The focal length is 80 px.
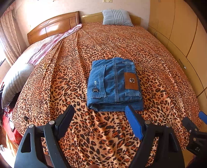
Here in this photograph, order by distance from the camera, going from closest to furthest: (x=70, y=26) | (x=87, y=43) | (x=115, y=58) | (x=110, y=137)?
(x=110, y=137) < (x=115, y=58) < (x=87, y=43) < (x=70, y=26)

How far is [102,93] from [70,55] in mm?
386

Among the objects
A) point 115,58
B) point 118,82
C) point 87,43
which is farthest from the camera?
point 87,43

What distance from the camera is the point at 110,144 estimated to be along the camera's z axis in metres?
0.191

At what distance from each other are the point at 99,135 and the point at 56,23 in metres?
2.151

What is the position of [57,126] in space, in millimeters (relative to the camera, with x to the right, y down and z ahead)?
(-47, 46, 71)

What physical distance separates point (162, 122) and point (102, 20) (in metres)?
1.776

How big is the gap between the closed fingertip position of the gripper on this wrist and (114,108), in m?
0.134

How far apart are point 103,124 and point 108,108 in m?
0.057

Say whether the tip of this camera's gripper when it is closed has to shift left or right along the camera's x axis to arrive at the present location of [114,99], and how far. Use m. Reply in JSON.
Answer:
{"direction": "right", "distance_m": 0.045}

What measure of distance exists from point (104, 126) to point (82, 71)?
26.3 cm

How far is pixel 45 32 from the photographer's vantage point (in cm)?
136.4

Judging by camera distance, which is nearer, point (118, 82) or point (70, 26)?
point (118, 82)

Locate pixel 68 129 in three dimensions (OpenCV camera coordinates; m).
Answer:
(-0.107, 0.151, 0.227)

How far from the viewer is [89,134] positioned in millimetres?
217

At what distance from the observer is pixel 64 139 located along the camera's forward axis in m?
0.204

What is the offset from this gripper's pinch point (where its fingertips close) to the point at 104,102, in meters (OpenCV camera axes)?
(0.014, 0.016, 0.102)

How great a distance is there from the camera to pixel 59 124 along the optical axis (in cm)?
7.5

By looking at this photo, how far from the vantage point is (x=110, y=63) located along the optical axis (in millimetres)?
332

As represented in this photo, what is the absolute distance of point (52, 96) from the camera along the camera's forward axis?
11.73 inches

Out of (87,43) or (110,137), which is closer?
(110,137)

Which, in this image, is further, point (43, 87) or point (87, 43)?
point (87, 43)

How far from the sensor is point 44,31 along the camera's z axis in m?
1.337

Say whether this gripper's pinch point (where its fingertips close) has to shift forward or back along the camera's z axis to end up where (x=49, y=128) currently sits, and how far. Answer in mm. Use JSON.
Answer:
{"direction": "back", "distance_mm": 65}

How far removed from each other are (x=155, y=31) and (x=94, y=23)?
3.877 feet

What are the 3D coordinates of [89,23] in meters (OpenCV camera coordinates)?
(-0.204, -1.166, 1.190)

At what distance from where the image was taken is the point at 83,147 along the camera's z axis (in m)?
0.189
